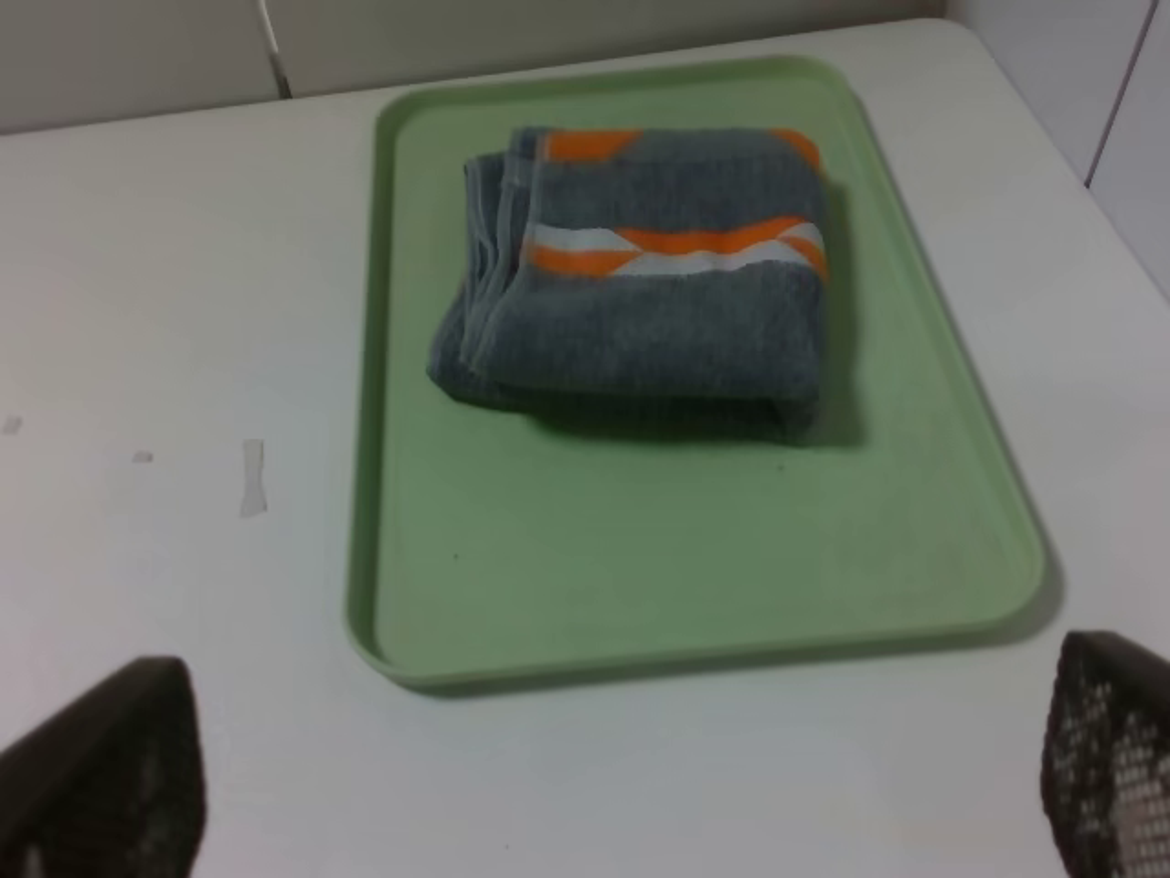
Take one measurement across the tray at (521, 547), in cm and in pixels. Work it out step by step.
Actual size ≈ 26.4 cm
Edges: (362, 394), (955, 340)
Size in the image = √((955 - 362)² + (394 - 340)²) = 595 px
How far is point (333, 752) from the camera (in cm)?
39.0
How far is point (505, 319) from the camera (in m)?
0.450
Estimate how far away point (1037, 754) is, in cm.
38.2
